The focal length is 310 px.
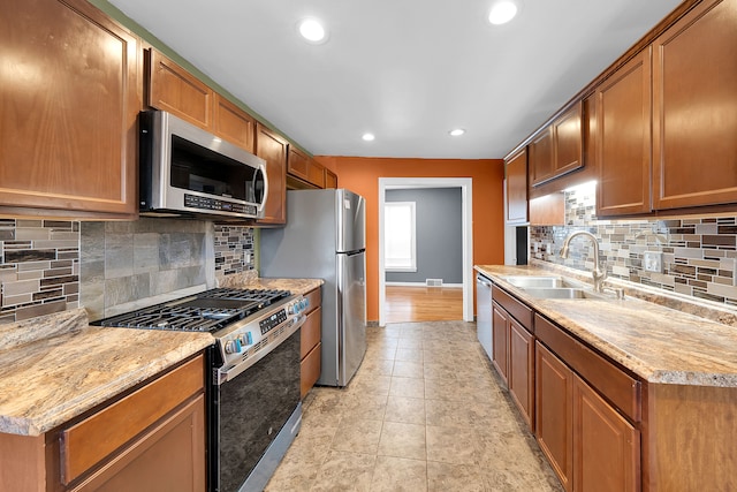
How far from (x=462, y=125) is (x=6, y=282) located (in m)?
3.15

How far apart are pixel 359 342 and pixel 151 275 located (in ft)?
6.13

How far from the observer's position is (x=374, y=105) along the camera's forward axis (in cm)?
253

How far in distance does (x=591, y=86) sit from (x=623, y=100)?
36 cm

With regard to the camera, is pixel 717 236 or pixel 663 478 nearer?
pixel 663 478

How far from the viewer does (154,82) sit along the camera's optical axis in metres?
1.31

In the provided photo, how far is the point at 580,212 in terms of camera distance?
2496mm

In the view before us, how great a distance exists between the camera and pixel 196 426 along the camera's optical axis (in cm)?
115

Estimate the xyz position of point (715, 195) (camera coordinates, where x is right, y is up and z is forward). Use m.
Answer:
(1.22, 0.18, 1.08)

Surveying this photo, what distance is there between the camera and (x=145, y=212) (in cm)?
129

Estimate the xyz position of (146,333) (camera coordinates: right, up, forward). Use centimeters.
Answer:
(-88, -35, 122)

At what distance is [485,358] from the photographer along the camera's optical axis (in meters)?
3.13

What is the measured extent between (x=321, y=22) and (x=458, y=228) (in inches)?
224

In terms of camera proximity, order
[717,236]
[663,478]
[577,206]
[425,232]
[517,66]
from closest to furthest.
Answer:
[663,478] < [717,236] < [517,66] < [577,206] < [425,232]

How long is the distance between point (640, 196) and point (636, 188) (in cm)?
5

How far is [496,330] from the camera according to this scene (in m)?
2.62

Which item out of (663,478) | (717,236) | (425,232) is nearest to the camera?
(663,478)

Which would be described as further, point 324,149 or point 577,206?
point 324,149

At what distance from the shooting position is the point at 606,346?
1.09m

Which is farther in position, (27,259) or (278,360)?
(278,360)

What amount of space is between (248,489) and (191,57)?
236cm

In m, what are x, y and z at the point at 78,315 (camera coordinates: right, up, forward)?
(-1.23, -0.29, 1.30)

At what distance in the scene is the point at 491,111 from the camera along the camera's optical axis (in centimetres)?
262
